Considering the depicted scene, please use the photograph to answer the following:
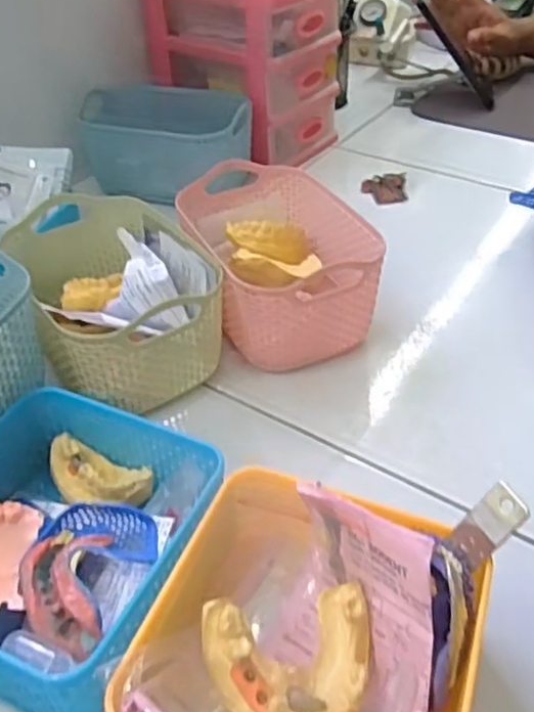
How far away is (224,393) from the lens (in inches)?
18.86

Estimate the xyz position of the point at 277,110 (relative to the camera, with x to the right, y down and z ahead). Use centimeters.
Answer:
(1.1, -25.7, 68.9)

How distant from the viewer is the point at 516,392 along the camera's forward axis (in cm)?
45.8

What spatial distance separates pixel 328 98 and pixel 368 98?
216 mm

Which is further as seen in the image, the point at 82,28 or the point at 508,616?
the point at 82,28

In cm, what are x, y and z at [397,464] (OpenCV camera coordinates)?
(8.2, 6.8, 43.0)

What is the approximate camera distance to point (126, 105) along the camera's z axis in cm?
68.4

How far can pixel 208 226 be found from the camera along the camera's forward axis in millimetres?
555

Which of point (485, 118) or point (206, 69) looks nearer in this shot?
point (206, 69)

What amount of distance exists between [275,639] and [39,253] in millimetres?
329

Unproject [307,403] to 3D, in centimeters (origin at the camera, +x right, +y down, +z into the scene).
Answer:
(2.8, 3.2, 47.1)

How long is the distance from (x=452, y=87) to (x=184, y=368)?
0.658 meters

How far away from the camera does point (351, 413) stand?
1.513 ft

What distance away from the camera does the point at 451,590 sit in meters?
0.295

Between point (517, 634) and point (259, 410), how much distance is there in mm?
203

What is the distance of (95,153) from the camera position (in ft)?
2.181

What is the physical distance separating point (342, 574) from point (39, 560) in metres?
0.152

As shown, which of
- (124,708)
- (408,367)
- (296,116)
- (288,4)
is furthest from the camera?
(296,116)

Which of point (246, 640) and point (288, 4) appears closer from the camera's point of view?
point (246, 640)

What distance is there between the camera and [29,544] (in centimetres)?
36.2

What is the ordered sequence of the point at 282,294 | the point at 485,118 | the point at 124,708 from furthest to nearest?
the point at 485,118
the point at 282,294
the point at 124,708

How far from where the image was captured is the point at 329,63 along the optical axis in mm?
713

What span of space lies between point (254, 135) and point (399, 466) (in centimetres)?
41.3
